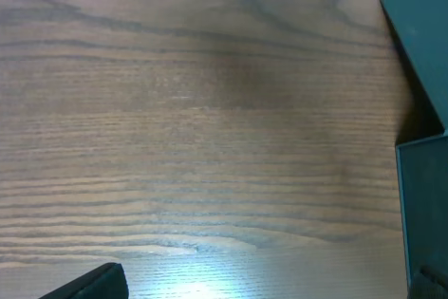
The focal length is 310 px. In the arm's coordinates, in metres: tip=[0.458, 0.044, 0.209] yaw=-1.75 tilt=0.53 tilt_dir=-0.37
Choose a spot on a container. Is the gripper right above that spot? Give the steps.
Container: at (423, 228)
Going straight down, the gripper lands at: (240, 218)
Offset right in the image ~ 0.175 m
Offset up in the image ~ -0.007 m
Image right, in the arm's axes = (cos(yaw), sin(yaw)) = (cos(-1.75), sin(-1.75)) = (-0.178, -0.984)
Image up, in the arm's axes = (-sin(yaw), cos(yaw)) = (0.984, -0.178)
Move = offset right * image right + offset up * image up = 0.175 * (-0.178, -0.984) + (-0.007) * (0.984, -0.178) = (-0.038, -0.171) m
New position = tip + move = (0.458, 0.044) + (-0.038, -0.171) = (0.420, -0.127) m
Length of the move = sqrt((-0.038)**2 + (-0.171)**2) = 0.175 m
Lined up (within 0.02 m)? 0.175 >= 0.02, so no
